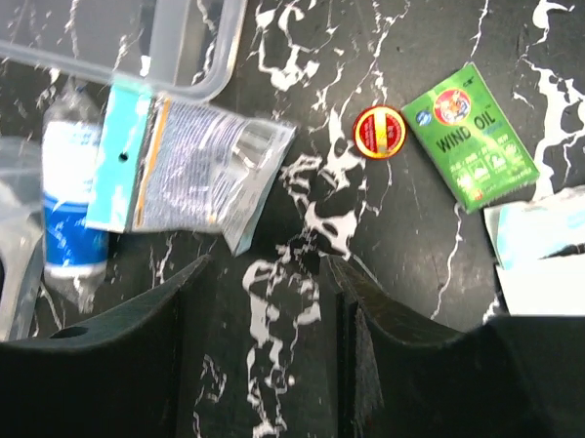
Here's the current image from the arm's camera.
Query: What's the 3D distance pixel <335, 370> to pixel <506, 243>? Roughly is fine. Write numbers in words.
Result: twelve centimetres
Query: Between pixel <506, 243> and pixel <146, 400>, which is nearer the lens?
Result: pixel <146, 400>
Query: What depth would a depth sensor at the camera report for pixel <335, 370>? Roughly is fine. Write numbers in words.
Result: eleven centimetres
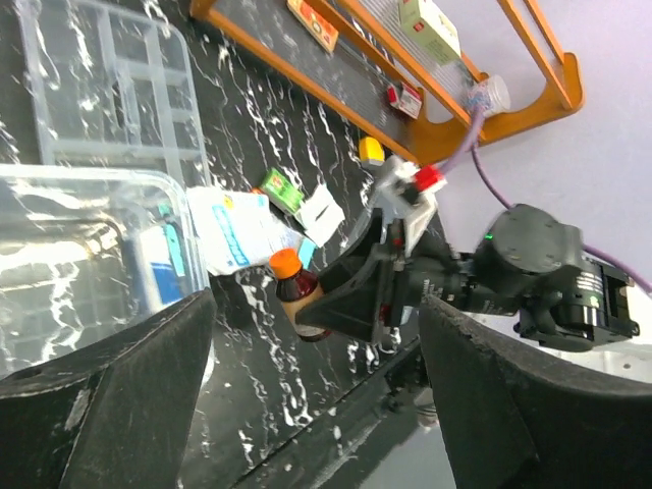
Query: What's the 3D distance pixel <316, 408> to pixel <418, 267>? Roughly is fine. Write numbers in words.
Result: twenty-eight centimetres
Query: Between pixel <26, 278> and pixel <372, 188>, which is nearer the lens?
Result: pixel <26, 278>
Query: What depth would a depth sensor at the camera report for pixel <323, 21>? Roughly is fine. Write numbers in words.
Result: sixty-seven centimetres
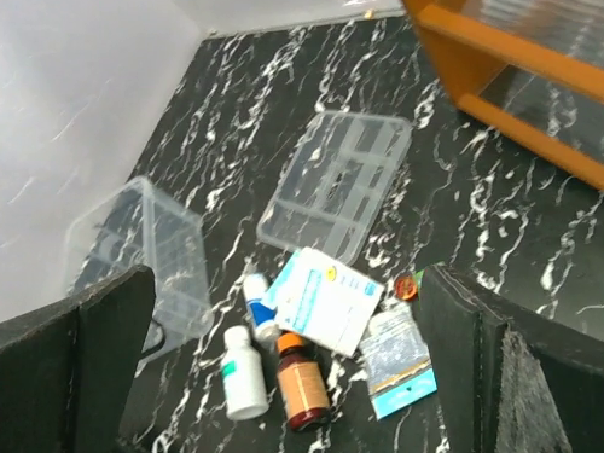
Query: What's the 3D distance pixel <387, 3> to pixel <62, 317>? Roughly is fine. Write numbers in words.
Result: seventy-five centimetres
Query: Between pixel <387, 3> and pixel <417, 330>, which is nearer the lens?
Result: pixel <417, 330>
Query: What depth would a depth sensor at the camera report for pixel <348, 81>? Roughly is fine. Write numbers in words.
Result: seventy centimetres
